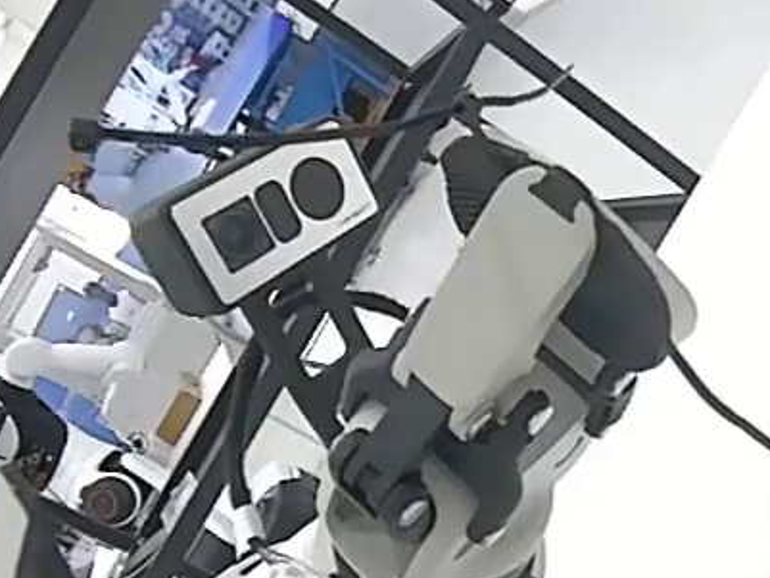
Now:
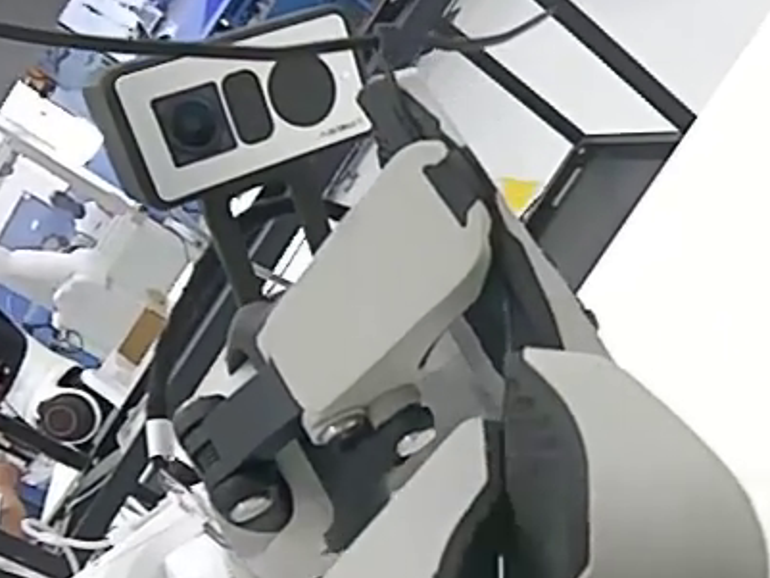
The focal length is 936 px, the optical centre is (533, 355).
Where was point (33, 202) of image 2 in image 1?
[67, 294]
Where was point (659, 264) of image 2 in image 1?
hidden
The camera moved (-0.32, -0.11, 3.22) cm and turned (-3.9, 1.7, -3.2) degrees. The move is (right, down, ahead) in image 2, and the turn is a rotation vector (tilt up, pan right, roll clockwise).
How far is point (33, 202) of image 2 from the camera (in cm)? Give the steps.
In image 1: (67, 294)
Lens distortion: small
Without the rotation = (67, 294) rotated by (3.9, -1.7, 3.2) degrees = (34, 201)
Parallax in x = 34 - 33 = 1 px, too small to triangulate
Depth by eye ~ 376.6 cm
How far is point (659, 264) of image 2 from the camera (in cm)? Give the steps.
In image 1: hidden, so can't triangulate
Depth by eye ~ 54.2 cm
